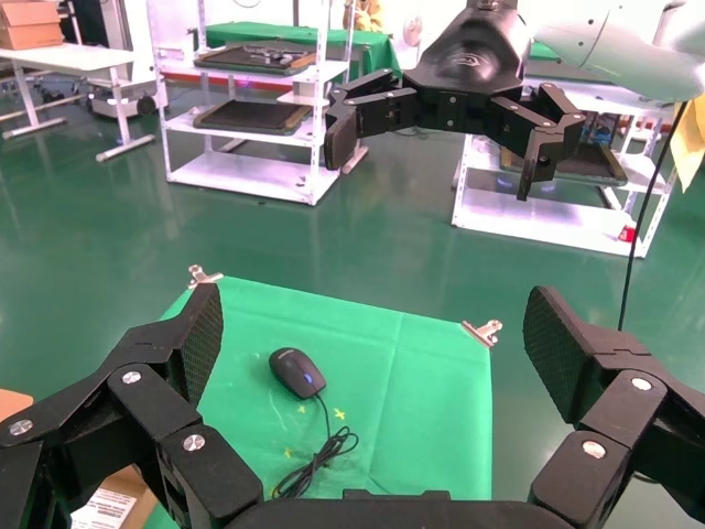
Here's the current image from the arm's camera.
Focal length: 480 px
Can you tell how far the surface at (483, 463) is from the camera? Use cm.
Approx. 64.7 cm.

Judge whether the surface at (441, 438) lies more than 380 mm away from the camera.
Yes.

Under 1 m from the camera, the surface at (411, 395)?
Yes.

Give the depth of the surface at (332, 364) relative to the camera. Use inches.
Approx. 31.2 in.

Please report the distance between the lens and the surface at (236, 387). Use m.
Approx. 0.737 m.

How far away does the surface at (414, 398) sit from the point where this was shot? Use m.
Approx. 0.738 m.

